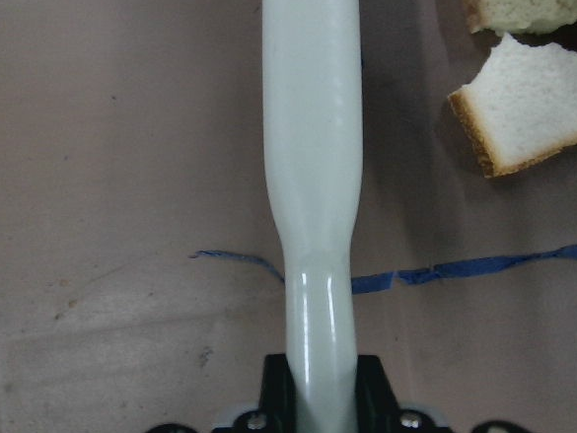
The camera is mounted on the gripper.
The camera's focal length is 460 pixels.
Seen from the camera, the point at <576, 356> lies at a depth of 27.0 centimetres.
Along the camera's viewing axis, the point at <382, 224> is 27.9 centimetres out.
The distance from the camera to the point at <113, 377> is 28.4 centimetres.
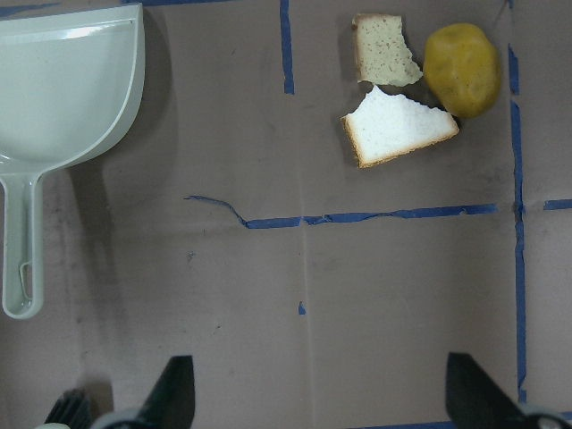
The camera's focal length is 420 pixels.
Seen from the camera, the point at <162, 237> lies at a depth of 44.5 centimetres.
Along the camera's viewing axis, the point at <175, 178> is 44.1 centimetres out.
The distance from the camera to the point at <551, 252> is 44.7 centimetres.
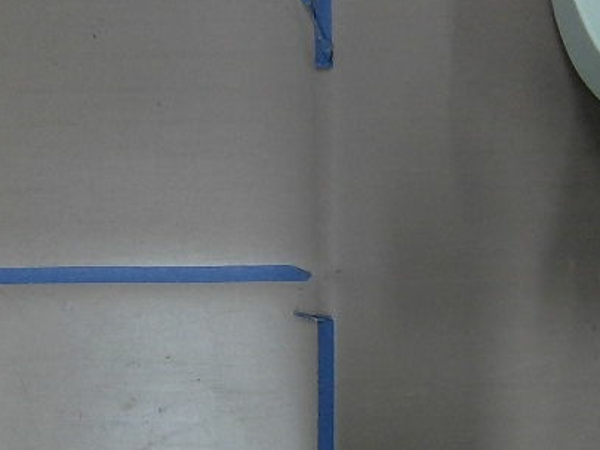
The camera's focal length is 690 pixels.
Seen from the camera, the point at <599, 126> lies at a depth of 40.8 centimetres.
Along the camera's viewing axis, the point at <184, 332> is 41.7 centimetres out.
The distance from the camera to the point at <168, 136> is 42.1 centimetres.
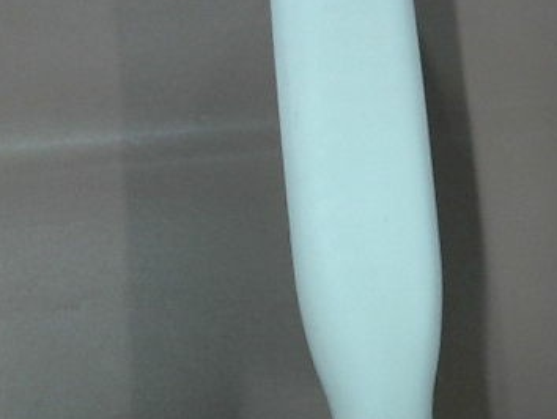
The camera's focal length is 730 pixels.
Seen from the camera, the point at <57, 230> lies at a depth of 25.3 centimetres.
Along the camera's viewing axis, the point at <447, 52> is 25.2 centimetres out.
The distance from the camera to the point at <73, 415> is 23.9 centimetres.
